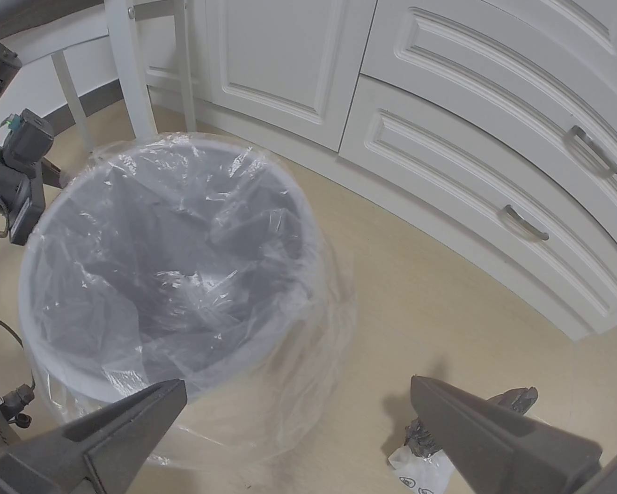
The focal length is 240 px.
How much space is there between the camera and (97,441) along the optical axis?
0.033 metres

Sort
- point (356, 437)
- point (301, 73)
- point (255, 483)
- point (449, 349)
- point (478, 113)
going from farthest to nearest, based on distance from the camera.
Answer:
point (301, 73) > point (449, 349) > point (478, 113) > point (356, 437) > point (255, 483)

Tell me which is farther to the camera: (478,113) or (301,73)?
(301,73)

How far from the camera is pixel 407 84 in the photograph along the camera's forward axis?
13.82 inches

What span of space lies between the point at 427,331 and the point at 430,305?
0.056 meters

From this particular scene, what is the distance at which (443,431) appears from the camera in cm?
6.3

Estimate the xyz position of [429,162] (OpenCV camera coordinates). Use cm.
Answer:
(22.8, -15.9, 42.2)

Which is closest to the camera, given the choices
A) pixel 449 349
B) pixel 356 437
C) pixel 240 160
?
pixel 240 160

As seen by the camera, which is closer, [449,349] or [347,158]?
[449,349]

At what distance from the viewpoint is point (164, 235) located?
255 mm

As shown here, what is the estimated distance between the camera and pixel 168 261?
0.892ft

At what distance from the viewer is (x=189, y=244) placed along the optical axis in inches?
10.47

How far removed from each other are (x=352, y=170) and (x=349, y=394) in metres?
0.449

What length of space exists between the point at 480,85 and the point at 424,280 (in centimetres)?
35.7

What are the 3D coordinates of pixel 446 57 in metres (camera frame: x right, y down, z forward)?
(0.211, -0.287, 0.287)

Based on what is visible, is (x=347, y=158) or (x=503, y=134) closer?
(x=503, y=134)

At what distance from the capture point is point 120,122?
66.7cm

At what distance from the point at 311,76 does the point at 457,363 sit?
602mm

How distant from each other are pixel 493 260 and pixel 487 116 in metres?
0.310

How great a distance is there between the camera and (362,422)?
296 millimetres

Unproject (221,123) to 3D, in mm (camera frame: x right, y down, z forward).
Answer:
(-256, -372, 662)

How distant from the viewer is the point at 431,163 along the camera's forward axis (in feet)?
1.383

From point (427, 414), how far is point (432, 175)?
459mm
